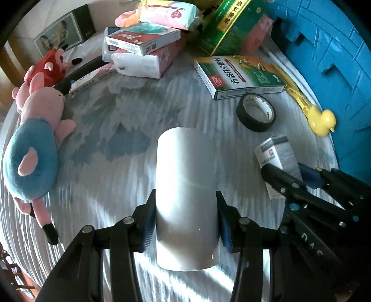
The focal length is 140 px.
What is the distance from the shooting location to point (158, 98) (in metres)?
0.167

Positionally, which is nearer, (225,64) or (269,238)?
(269,238)

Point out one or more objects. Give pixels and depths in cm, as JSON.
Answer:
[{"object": "white cylinder", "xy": [186, 185], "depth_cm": 9.0}]

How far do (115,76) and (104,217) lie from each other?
8.20 inches

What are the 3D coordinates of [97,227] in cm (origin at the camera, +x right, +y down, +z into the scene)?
(-8.9, 7.2, 11.3)

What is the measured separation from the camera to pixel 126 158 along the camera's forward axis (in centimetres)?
13.9

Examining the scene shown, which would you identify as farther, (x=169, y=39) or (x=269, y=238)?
(x=169, y=39)

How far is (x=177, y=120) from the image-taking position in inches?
6.10

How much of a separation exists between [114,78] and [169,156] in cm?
18.2

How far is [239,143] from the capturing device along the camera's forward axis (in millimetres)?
147

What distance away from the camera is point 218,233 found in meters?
0.082

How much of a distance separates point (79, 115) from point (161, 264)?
8.21 inches

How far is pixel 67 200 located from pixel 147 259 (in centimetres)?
11.3

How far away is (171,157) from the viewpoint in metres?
0.101

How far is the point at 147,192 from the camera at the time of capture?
12.8cm

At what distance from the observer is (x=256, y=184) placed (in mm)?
132

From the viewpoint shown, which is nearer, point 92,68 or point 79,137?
point 79,137

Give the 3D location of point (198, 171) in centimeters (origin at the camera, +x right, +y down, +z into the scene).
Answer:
(0.9, 1.0, 9.6)
